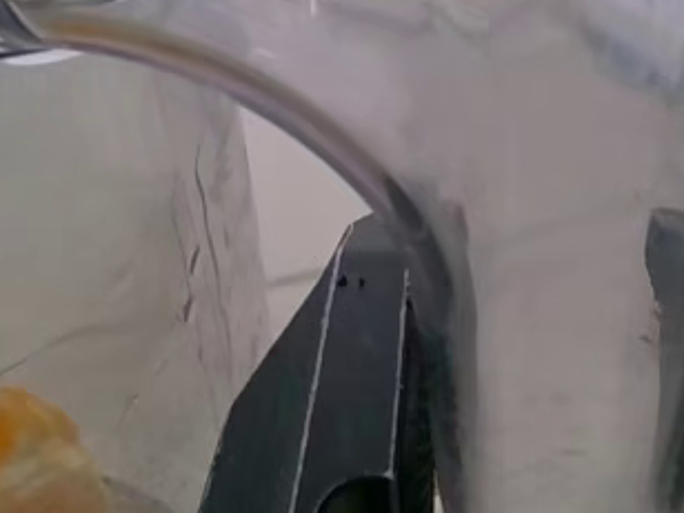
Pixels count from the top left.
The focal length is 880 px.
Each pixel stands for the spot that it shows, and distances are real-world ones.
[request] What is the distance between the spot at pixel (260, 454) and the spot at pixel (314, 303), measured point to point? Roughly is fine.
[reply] 14 mm
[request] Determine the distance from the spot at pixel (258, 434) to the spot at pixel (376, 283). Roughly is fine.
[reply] 16 mm
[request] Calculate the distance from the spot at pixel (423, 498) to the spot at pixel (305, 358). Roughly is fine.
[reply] 14 mm
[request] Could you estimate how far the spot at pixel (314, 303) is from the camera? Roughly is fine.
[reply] 72 mm
